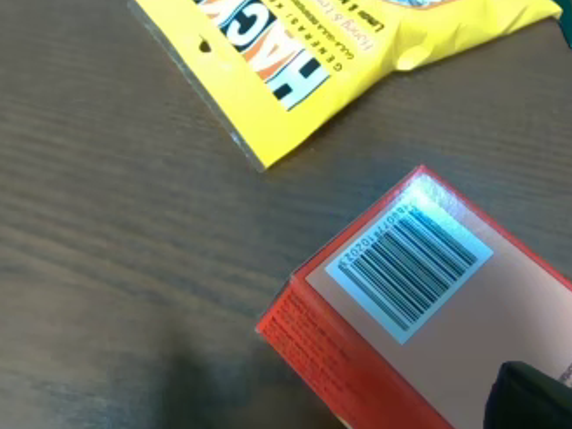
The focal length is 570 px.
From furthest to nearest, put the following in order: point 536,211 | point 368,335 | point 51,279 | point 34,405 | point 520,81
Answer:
point 520,81, point 536,211, point 51,279, point 34,405, point 368,335

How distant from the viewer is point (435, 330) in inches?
6.17

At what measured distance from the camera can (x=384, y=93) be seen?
0.821 ft

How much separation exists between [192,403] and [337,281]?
64 millimetres

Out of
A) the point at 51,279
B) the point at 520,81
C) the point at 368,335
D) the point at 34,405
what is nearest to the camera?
the point at 368,335

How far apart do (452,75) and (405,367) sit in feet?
0.501

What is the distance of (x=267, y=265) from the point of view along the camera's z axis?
20.6 centimetres

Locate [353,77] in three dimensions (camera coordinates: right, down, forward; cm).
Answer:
(2.6, -5.5, 22.9)

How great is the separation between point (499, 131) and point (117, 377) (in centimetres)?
17.9

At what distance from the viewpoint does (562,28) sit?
0.276 metres

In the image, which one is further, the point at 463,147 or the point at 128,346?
the point at 463,147

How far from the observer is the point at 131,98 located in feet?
0.783

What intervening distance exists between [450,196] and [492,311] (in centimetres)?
3.6

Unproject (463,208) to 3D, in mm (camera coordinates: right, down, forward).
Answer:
(52, -2, 175)

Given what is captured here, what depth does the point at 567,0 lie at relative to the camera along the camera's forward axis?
0.271 meters

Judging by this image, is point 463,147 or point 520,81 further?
point 520,81

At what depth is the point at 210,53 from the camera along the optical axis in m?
0.227

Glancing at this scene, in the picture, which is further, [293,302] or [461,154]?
[461,154]

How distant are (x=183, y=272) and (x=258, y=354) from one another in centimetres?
3.9

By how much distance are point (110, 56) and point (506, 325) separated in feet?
0.636

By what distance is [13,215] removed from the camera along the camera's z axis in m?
0.207

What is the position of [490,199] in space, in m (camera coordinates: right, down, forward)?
(0.078, -0.006, 0.228)

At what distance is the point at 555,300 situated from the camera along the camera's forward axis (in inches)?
6.44
